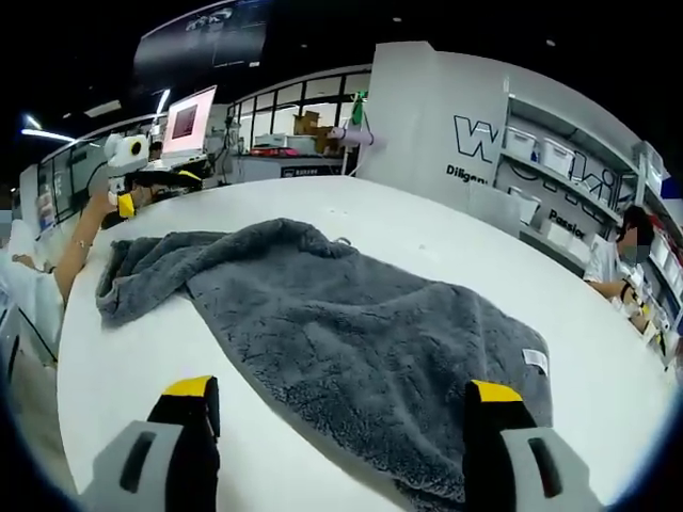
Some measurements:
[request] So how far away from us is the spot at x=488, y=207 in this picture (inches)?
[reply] 46.0
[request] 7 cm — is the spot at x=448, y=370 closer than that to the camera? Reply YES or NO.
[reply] NO
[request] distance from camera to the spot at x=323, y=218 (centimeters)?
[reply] 47.6
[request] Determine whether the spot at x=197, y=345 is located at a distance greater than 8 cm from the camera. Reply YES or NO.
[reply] YES
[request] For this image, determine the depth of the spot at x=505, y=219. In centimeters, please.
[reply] 115.5
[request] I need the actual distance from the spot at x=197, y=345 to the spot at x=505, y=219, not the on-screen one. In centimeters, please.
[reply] 160.7
